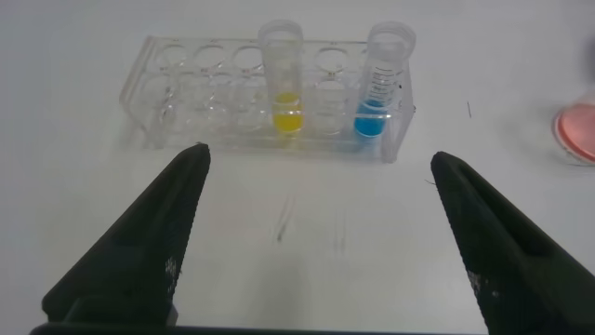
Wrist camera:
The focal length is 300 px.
[request] Depth to pixel [144, 124], please. Reply in plain English.
[reply] The distance between the lens and pixel [144, 124] is 32.4 cm.
[request] Depth to pixel [546, 142], please. Reply in plain English.
[reply] The distance between the lens and pixel [546, 142] is 29.2 cm.
[request] Depth to pixel [201, 168], please. Reply in plain English.
[reply] The distance between the lens and pixel [201, 168] is 10.8 cm.
[request] Depth to pixel [31, 300], please. Reply in plain English.
[reply] The distance between the lens and pixel [31, 300] is 24.8 cm.
